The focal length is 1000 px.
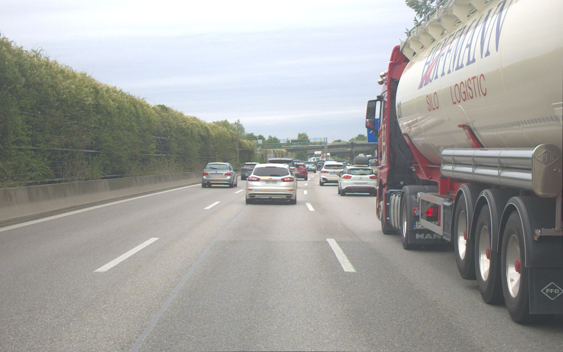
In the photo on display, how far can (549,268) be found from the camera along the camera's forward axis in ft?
28.8

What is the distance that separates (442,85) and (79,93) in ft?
71.0

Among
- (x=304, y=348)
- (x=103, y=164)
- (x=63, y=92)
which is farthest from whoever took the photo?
(x=103, y=164)

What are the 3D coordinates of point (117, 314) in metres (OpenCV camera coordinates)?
(-1.62, 1.40, 10.03)

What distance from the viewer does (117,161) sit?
4159cm

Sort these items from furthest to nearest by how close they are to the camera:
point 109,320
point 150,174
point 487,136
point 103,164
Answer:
point 150,174
point 103,164
point 487,136
point 109,320

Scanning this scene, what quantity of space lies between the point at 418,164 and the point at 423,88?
11.7 feet

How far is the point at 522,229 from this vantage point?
371 inches

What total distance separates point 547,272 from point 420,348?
4.41 feet

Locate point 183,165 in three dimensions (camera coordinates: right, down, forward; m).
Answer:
(-6.07, -0.41, 63.38)

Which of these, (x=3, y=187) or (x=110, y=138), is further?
(x=110, y=138)

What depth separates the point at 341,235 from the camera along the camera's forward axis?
68.2 feet

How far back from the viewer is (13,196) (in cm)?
2471

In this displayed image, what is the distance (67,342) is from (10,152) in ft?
61.8

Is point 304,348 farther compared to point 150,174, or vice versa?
point 150,174

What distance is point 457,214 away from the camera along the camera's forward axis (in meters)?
14.7

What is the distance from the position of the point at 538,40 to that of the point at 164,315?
4.40 metres

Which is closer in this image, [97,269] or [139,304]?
[139,304]

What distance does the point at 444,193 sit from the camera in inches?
630

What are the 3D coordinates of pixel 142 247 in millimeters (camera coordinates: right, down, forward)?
(-2377, 1297, 17441)

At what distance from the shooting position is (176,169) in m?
57.8

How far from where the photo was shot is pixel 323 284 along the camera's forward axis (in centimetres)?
1257

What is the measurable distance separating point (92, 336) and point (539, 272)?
3932mm
